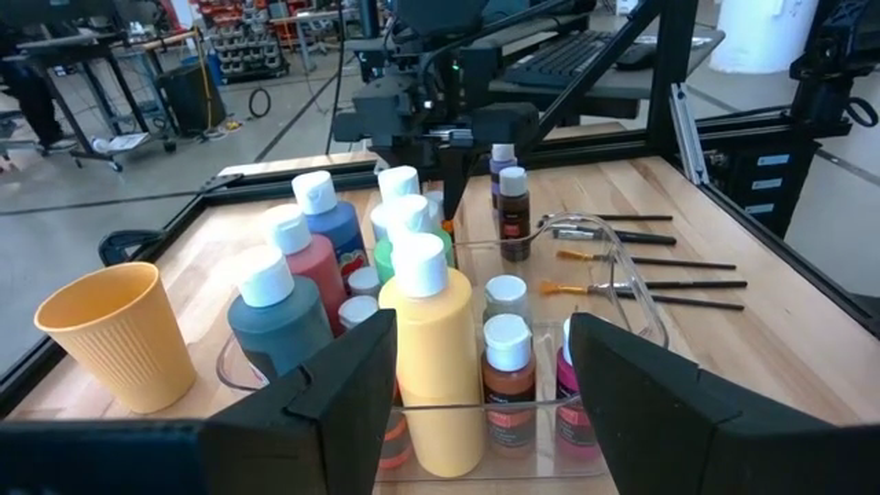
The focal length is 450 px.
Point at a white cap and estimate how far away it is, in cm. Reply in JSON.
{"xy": [505, 332], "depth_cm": 25.5}
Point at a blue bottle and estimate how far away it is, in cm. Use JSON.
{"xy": [332, 215], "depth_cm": 31.7}
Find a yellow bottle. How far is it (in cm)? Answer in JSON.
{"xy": [426, 290], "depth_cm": 22.1}
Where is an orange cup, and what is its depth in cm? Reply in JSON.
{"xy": [87, 327], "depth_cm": 30.3}
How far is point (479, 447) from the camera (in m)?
0.283
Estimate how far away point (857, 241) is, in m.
1.820
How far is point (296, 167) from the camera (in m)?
0.799
